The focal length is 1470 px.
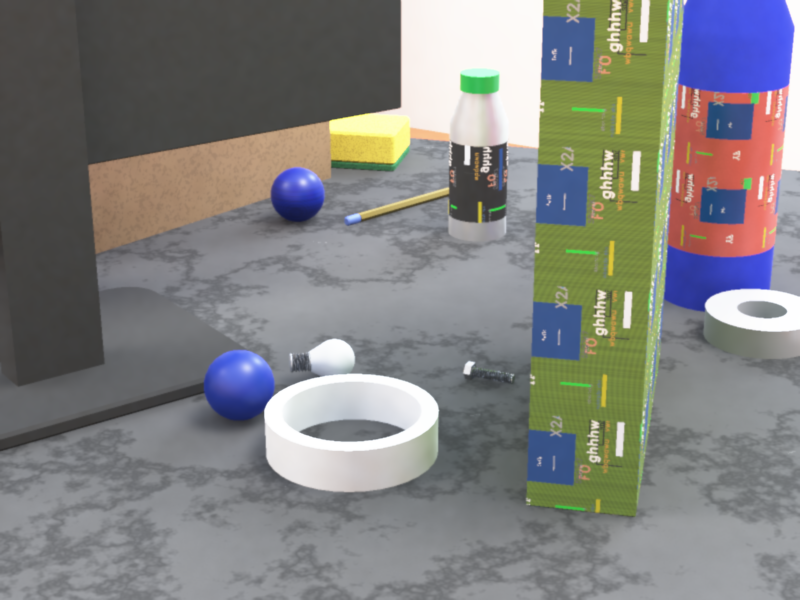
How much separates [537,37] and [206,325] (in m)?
2.968

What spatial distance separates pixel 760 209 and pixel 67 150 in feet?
1.461

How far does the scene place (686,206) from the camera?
38.24 inches

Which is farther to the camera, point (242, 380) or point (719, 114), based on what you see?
point (719, 114)

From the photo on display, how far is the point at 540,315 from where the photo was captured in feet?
2.315

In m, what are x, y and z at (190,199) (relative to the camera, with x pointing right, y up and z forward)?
(-0.165, 0.079, 1.158)

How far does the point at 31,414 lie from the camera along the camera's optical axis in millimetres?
822

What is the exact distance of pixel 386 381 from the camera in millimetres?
828

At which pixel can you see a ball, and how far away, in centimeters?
[297,194], 114.1 centimeters

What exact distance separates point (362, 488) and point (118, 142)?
26.9 centimetres

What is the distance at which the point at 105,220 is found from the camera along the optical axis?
1098mm

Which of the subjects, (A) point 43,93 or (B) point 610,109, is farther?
(A) point 43,93

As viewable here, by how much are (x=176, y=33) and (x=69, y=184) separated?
0.380 ft

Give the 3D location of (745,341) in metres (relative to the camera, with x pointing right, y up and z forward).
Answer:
(0.215, -0.026, 0.915)

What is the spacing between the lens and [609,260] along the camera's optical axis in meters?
0.688

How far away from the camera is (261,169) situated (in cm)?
121.1

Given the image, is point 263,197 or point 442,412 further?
point 263,197

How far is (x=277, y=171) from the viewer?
122.6 centimetres
